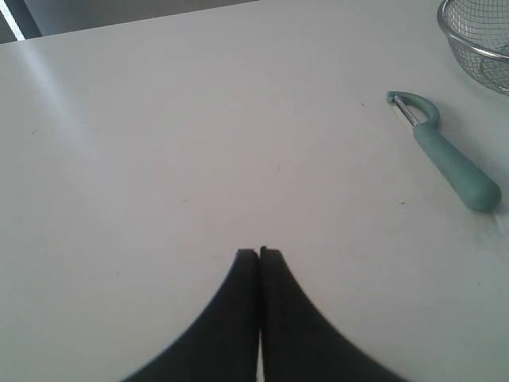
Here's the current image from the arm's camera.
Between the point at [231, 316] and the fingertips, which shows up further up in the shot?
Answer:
The fingertips are further up in the shot.
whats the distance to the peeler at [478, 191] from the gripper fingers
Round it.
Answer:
The gap is 22 cm.
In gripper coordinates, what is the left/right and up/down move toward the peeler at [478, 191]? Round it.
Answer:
It's 15 cm right and 4 cm down in the gripper's frame.
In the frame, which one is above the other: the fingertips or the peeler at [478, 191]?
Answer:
The peeler at [478, 191] appears above the fingertips in the frame.
